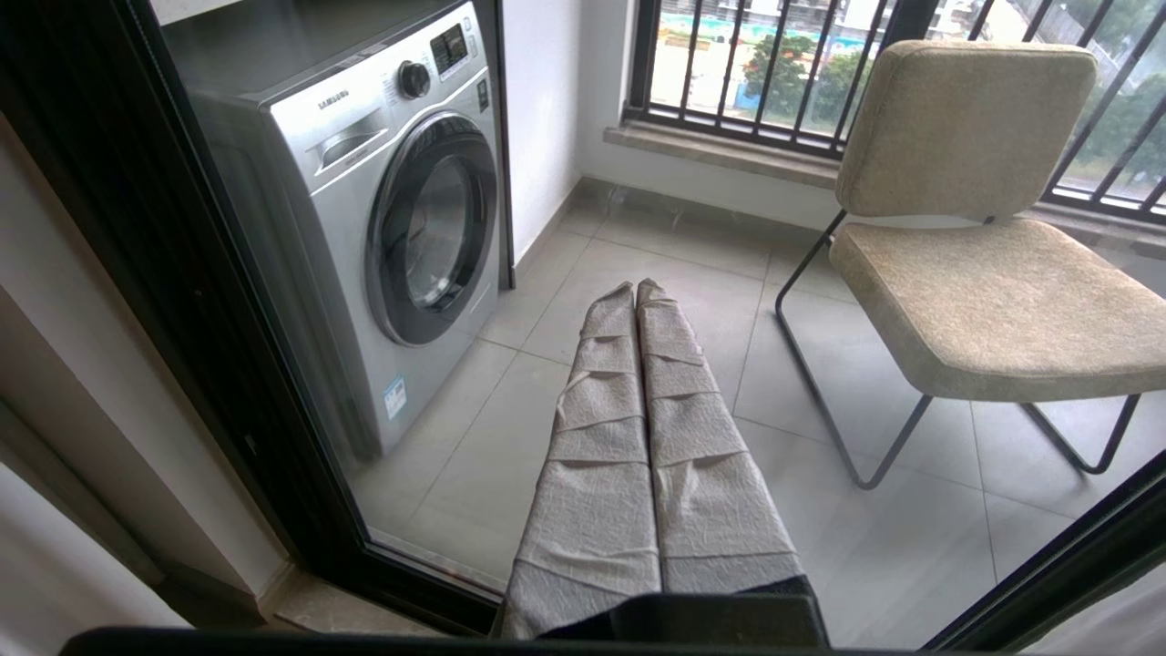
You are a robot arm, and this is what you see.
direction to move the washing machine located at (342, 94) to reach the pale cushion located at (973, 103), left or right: right
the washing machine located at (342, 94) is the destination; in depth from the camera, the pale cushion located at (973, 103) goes closer
